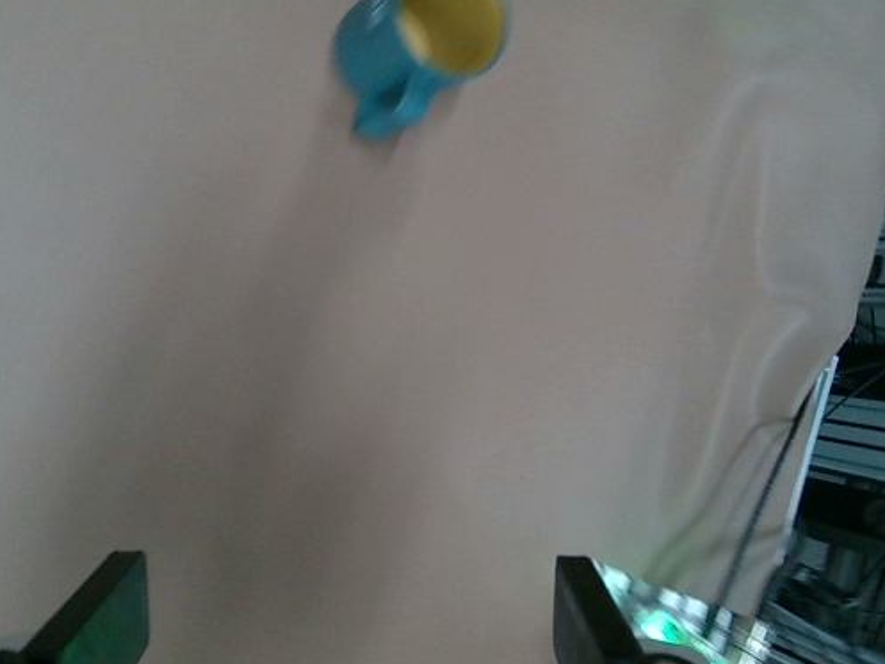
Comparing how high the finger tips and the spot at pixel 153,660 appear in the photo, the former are higher.
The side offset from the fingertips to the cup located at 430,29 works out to 1.3 inches to the right.
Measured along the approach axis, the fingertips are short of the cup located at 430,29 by 12.6 inches.
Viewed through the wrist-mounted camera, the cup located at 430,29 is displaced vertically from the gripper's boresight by 8.7 inches up.
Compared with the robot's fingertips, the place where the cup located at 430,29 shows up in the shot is higher.
